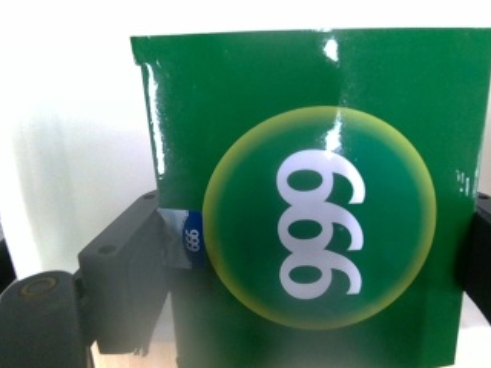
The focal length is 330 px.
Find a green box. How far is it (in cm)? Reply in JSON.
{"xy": [318, 124], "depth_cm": 7.2}
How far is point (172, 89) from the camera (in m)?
0.07
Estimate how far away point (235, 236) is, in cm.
7.9
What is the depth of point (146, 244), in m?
0.07
